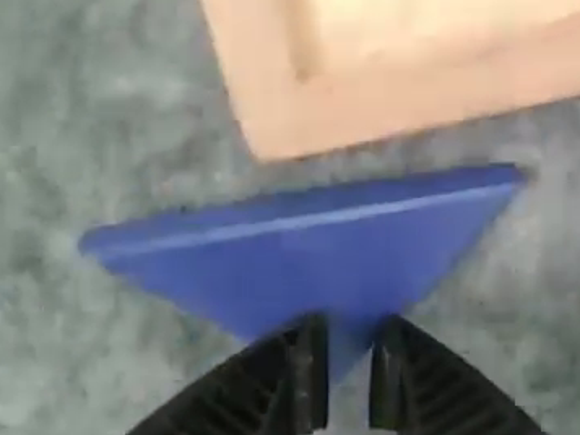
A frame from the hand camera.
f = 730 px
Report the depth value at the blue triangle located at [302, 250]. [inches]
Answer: 4 inches.
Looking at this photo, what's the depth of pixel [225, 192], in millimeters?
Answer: 119 millimeters.
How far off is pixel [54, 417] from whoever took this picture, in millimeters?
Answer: 138 millimeters.
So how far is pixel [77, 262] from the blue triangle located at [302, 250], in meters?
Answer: 0.04 meters.
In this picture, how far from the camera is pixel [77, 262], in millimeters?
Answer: 125 millimeters.
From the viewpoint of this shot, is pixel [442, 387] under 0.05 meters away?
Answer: No.
